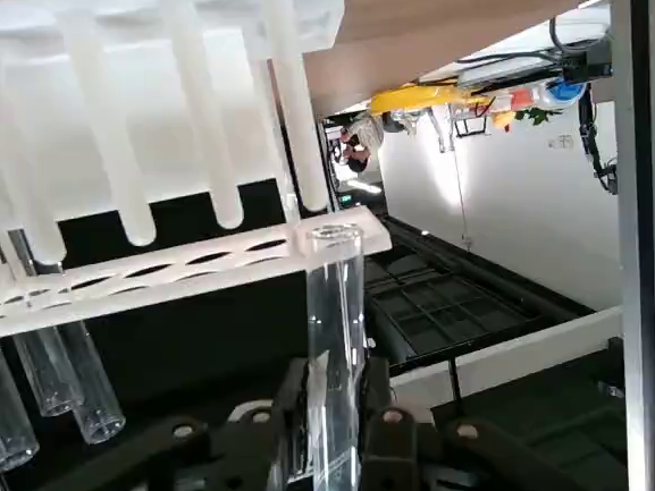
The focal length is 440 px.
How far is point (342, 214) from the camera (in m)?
0.21
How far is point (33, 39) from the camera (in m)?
0.13
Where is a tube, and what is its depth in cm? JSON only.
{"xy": [335, 272], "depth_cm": 13.8}
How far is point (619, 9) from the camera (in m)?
0.22
